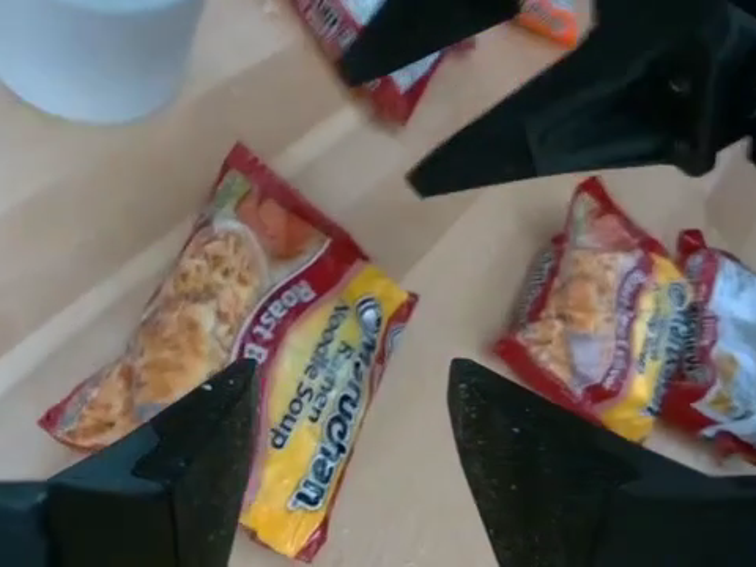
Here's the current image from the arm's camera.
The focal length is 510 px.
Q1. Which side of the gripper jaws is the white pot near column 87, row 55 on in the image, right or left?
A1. left

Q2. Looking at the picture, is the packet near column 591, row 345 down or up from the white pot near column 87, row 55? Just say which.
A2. down

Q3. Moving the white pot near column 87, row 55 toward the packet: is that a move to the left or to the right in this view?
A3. right

